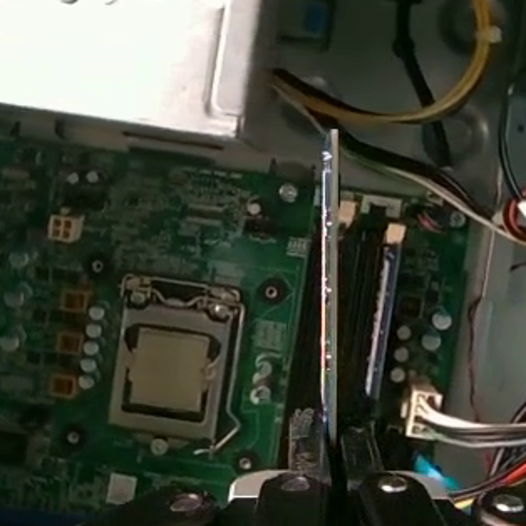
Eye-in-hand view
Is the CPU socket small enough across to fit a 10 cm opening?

Yes.

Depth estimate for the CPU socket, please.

28.1 cm.

